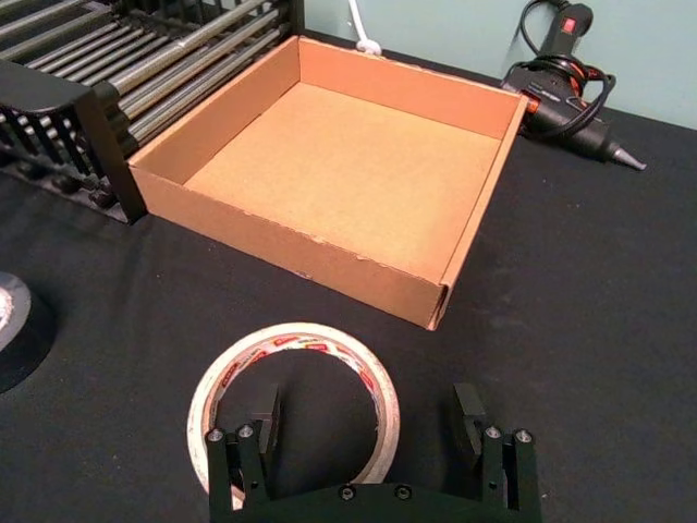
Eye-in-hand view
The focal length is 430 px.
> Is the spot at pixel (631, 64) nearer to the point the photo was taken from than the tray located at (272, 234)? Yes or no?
no
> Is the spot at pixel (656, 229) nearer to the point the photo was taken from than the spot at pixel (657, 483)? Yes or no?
no
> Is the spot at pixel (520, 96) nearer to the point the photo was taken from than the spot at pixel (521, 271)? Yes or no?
no
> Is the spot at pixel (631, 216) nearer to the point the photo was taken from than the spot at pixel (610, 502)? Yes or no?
no
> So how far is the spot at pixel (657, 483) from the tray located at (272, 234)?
about 21 centimeters
